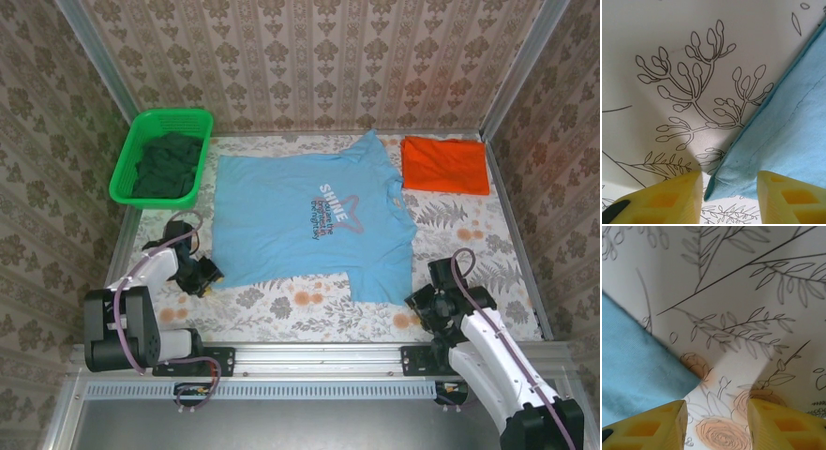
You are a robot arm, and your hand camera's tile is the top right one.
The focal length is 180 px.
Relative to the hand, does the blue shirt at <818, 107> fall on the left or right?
I'd say right.

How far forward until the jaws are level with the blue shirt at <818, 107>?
Looks like 12 millimetres.

